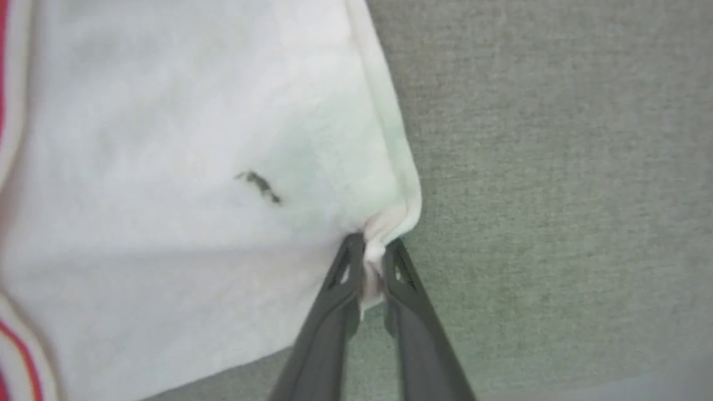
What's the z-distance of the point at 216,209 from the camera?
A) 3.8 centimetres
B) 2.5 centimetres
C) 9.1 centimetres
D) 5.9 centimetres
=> C)
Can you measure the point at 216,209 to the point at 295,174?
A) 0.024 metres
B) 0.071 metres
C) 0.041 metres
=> A)
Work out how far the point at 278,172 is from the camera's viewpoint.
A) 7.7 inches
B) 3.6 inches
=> B)
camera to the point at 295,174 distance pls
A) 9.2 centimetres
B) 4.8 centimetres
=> A)
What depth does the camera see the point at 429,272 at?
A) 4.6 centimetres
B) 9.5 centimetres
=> B)
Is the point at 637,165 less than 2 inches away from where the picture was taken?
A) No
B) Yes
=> A)
